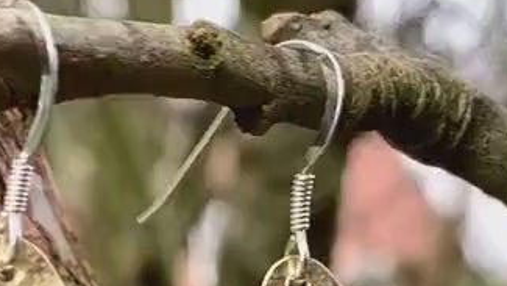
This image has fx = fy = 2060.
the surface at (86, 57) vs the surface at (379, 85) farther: the surface at (379, 85)
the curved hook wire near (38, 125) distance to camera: 16 centimeters
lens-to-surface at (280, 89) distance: 17 centimeters
